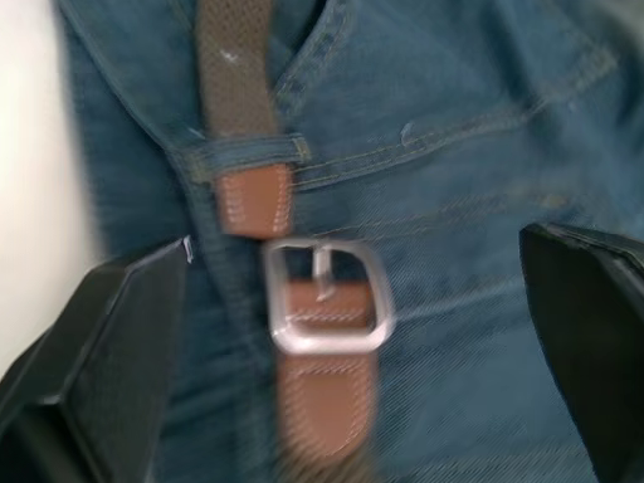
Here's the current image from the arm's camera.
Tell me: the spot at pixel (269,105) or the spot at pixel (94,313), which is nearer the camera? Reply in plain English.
That would be the spot at pixel (94,313).

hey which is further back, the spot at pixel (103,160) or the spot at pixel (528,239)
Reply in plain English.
The spot at pixel (103,160) is the more distant one.

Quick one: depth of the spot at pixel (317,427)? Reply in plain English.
Roughly 13 centimeters from the viewpoint.

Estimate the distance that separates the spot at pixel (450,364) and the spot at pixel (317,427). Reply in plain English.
Around 5 centimeters, point to point.

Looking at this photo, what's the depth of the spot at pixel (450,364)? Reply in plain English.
Roughly 15 centimeters from the viewpoint.

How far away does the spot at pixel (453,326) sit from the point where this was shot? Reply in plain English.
16 centimeters, roughly.

